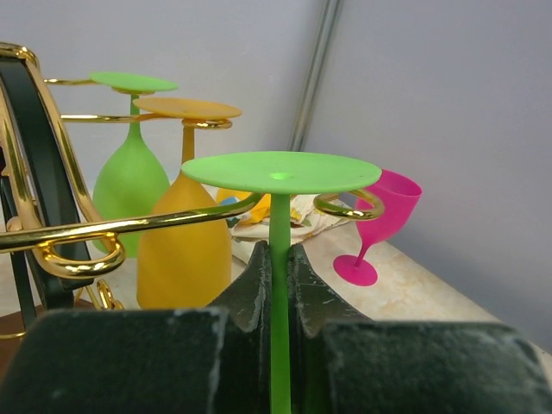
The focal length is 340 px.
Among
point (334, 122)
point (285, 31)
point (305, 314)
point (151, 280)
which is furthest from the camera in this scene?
point (334, 122)

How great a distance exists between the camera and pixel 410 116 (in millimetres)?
643

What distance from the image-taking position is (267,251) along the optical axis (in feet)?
0.43

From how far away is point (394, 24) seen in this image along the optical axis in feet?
2.09

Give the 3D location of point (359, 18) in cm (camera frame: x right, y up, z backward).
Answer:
(16.2, 38.9, -68.8)

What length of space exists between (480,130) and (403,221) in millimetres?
236

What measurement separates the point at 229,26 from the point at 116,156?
0.43m

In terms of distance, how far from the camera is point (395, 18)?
0.63 meters

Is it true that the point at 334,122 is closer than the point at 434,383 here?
No

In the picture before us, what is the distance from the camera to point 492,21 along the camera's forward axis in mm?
520

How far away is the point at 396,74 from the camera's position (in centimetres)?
65.0

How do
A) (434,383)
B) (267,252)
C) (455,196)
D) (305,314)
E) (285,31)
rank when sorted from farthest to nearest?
(285,31), (455,196), (267,252), (305,314), (434,383)

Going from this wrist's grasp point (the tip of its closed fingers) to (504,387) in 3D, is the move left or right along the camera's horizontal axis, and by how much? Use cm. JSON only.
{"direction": "right", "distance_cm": 1.9}

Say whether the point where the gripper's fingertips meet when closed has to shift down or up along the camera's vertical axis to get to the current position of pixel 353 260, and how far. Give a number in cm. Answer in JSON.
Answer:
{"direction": "down", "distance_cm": 7.0}

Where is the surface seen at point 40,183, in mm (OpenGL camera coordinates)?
(-75, 8, -104)

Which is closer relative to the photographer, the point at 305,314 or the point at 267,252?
the point at 305,314

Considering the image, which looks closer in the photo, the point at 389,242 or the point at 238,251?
the point at 238,251

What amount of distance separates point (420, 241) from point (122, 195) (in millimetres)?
561

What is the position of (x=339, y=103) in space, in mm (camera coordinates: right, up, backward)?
(134, 237, -762)

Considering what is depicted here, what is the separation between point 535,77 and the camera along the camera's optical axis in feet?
1.62

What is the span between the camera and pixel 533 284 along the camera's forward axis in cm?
53.5

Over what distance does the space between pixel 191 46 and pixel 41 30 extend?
0.22 metres

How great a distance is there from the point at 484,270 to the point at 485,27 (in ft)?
1.32

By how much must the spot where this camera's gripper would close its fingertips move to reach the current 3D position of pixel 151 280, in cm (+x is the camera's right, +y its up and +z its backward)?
(-10.2, -3.8, -11.4)

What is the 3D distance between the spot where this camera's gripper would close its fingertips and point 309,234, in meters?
0.43

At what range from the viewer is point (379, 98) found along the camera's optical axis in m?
0.69

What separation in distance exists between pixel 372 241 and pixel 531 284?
27.8 centimetres
